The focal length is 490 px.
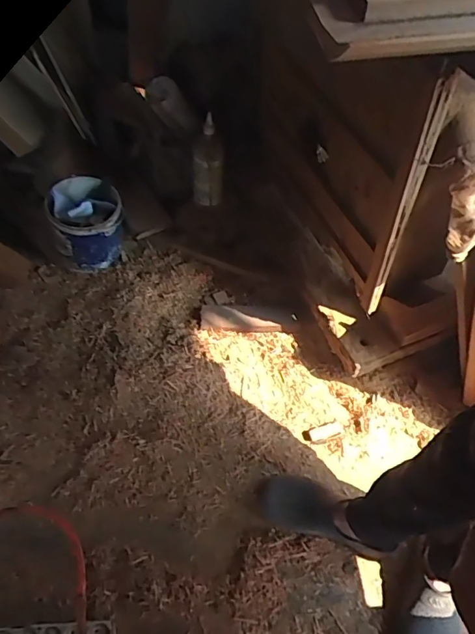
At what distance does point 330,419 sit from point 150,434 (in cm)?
41.5

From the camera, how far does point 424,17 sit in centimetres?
38.7

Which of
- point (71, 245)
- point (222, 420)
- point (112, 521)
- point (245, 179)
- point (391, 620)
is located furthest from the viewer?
point (245, 179)

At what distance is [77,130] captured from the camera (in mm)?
1770

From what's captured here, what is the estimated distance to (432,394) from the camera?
3.767 feet

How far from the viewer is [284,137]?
1396 millimetres

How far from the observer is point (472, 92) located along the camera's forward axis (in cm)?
71.3

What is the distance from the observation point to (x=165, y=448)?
109.9cm

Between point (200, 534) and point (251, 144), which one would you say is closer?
point (200, 534)

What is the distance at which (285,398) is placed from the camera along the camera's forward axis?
1.167 meters

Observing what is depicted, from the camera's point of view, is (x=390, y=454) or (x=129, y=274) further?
(x=129, y=274)

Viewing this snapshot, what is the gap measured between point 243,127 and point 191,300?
0.487 m

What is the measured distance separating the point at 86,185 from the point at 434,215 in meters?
0.922

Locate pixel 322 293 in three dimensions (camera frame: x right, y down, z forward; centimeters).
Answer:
(21.2, -5.9, 122.2)

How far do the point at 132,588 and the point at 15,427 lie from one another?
44.7cm

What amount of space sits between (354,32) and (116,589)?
38.51 inches

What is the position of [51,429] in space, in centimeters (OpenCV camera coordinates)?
(-42.6, 25.9, 111.9)

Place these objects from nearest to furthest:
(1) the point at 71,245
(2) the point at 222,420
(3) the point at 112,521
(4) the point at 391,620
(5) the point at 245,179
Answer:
(4) the point at 391,620
(3) the point at 112,521
(2) the point at 222,420
(1) the point at 71,245
(5) the point at 245,179

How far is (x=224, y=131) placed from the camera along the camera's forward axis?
1.303 m

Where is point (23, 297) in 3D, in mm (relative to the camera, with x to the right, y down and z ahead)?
(-605, -56, 1378)

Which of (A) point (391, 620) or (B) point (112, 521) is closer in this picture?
(A) point (391, 620)

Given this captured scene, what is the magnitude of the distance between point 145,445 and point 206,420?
5.86 inches

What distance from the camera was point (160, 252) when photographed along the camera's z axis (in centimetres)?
145.8
